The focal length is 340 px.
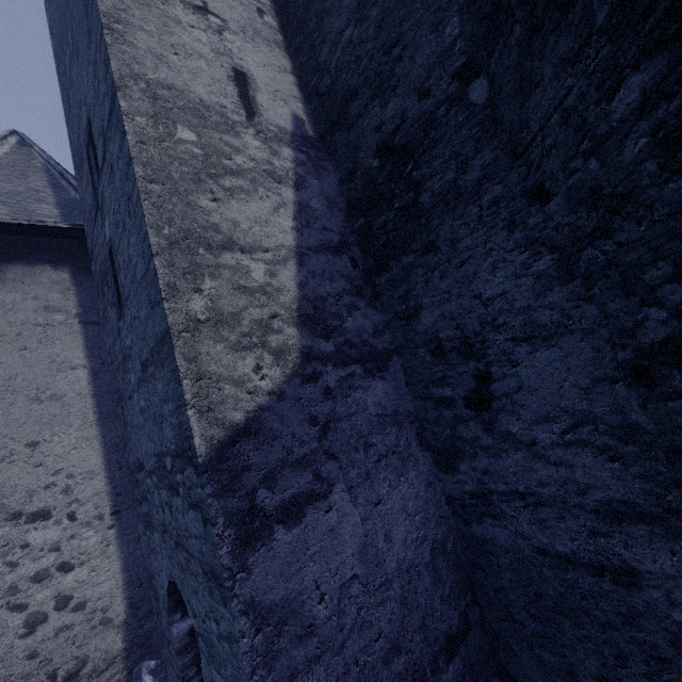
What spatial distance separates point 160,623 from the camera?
14.3 ft

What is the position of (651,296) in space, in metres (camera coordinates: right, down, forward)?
(1.90, -0.27, 2.09)

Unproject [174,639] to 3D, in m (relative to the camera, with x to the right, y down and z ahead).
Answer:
(-1.86, 3.33, 3.80)

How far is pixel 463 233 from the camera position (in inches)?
130

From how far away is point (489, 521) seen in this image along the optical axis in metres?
3.45

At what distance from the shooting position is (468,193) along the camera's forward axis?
3.23 metres

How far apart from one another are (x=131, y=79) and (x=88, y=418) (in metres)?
4.85

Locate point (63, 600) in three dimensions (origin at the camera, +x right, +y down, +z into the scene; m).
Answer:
(-3.84, 3.59, 4.72)

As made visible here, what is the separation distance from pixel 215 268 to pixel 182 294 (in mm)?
415

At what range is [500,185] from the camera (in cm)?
300

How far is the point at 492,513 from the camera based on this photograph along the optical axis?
11.2ft

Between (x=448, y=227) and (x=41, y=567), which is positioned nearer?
(x=448, y=227)

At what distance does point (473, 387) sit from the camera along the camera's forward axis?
11.2 ft

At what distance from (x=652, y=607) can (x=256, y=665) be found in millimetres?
2886

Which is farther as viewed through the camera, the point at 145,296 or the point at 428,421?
the point at 428,421

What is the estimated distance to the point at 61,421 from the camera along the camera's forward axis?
17.4ft

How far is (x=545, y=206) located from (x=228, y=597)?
3704mm

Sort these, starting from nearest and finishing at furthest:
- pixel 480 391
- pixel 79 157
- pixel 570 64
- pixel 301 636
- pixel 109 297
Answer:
pixel 570 64 → pixel 301 636 → pixel 480 391 → pixel 109 297 → pixel 79 157

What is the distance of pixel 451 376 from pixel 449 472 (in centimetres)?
108

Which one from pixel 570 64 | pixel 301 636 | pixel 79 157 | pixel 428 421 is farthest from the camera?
pixel 79 157

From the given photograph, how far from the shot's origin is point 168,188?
9.90 feet

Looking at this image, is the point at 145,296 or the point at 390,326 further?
the point at 390,326

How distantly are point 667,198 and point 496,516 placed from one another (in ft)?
9.71
